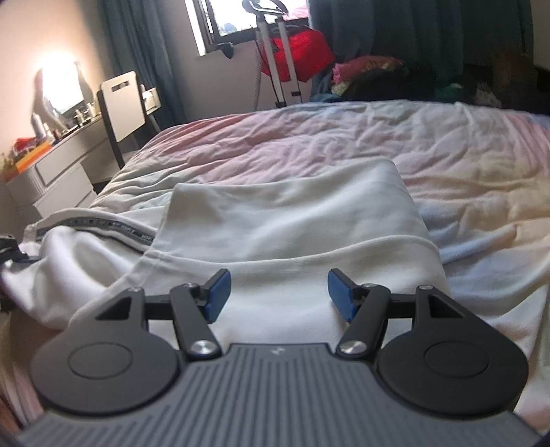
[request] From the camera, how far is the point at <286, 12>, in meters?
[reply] 0.978 meters.
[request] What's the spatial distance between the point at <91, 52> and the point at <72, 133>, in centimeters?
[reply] Best guess: 104.4 centimeters.
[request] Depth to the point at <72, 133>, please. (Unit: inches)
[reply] Looks like 37.9 inches.
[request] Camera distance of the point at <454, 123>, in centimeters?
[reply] That's 38.5 centimeters.
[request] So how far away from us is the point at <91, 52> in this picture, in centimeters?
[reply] 130.7 centimeters or so.
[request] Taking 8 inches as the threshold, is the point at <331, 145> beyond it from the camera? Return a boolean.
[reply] True
